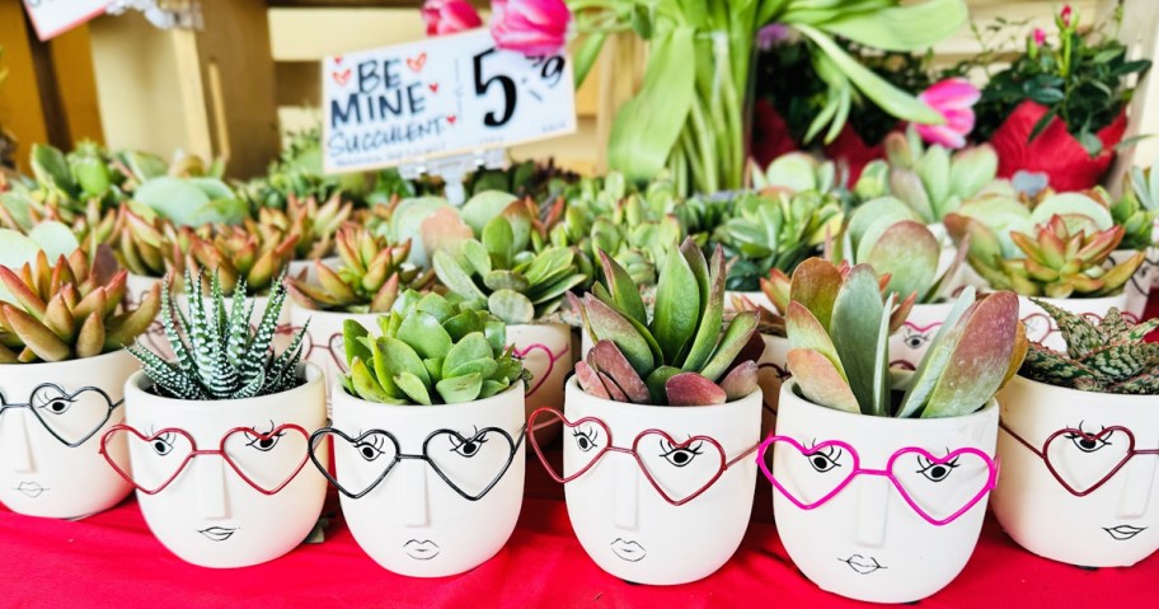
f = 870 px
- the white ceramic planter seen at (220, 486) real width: 8.1 cm
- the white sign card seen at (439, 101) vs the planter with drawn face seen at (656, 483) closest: the planter with drawn face
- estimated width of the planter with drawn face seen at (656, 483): 7.2 cm
